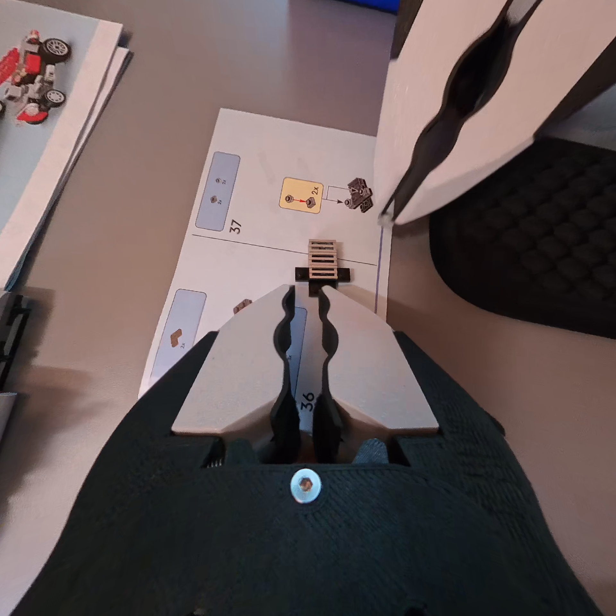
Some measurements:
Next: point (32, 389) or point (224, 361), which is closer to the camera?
point (224, 361)
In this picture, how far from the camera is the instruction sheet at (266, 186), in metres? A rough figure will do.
0.17
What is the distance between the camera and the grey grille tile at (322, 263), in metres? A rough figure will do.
0.15
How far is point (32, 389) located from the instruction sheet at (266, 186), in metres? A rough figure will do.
0.17
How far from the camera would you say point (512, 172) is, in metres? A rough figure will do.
0.16
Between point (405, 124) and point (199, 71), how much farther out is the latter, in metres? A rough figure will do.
0.08
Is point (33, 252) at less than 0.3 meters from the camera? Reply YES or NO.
YES
